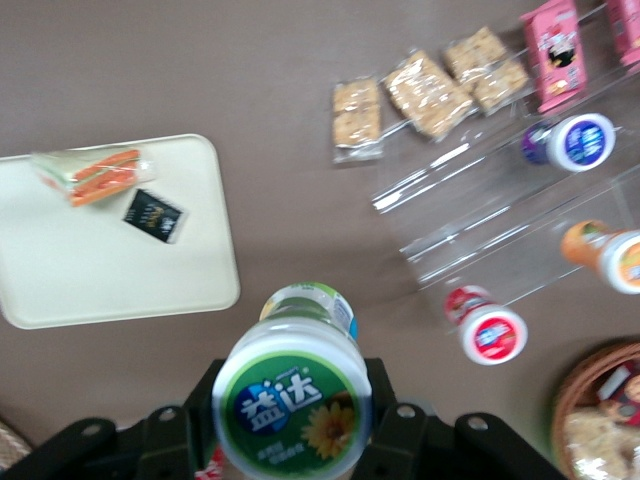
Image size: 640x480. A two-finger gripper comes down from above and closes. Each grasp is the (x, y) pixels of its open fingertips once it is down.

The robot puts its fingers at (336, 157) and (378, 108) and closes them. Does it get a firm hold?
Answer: No

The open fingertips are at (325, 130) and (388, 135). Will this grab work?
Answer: Yes

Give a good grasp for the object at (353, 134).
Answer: [[326, 121], [384, 118]]

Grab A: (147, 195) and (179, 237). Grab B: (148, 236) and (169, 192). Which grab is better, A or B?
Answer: B

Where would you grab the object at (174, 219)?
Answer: [[153, 243], [165, 186]]

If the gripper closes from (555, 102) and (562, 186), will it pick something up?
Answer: Yes

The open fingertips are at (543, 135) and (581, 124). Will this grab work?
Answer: No

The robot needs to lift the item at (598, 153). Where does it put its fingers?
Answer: [[564, 179], [569, 107]]

